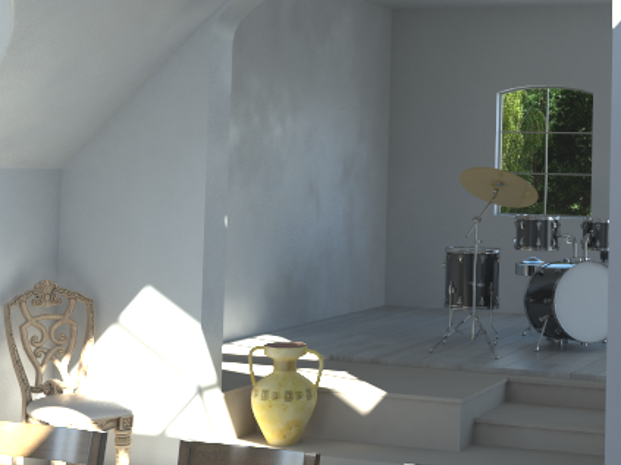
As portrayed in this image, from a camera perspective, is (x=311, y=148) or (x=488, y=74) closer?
(x=311, y=148)

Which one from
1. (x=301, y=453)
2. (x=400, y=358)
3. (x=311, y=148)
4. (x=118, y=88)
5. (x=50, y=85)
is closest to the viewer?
(x=301, y=453)

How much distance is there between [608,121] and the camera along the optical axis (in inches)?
469

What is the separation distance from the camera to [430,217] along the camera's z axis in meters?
12.8

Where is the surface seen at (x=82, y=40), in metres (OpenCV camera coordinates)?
(-1.21, -1.04, 7.14)

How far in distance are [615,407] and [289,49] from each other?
605cm

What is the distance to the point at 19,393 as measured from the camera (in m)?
8.09

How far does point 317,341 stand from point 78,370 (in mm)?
2619

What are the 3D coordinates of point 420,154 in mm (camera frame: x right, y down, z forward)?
(1077, -760, 12768)

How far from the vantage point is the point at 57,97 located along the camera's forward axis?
752 centimetres

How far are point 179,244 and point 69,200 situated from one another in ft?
2.70

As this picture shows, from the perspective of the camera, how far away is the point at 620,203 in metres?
5.49

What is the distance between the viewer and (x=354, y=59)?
1211 cm

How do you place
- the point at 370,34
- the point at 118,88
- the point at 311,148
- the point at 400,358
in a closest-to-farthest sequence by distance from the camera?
the point at 118,88
the point at 400,358
the point at 311,148
the point at 370,34

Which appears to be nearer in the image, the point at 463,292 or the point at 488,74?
the point at 463,292

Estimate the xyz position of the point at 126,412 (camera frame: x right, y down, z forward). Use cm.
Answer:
(-102, 101, 771)

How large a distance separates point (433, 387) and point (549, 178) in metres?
4.47

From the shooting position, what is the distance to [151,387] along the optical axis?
807 cm

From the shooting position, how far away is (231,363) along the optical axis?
9.37 meters

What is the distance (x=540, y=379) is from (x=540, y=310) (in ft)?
4.26

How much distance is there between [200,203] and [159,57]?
90 centimetres

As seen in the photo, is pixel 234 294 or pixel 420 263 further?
pixel 420 263

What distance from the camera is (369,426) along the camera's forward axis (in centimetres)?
823
